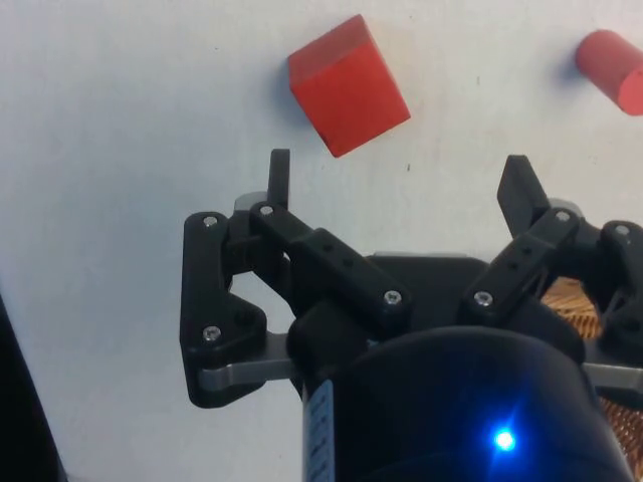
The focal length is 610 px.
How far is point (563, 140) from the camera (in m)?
0.402
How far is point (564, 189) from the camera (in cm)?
42.4
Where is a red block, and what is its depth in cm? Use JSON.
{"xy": [343, 84], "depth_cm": 31.7}
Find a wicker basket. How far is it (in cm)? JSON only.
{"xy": [566, 296], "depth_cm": 46.4}
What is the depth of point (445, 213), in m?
0.429
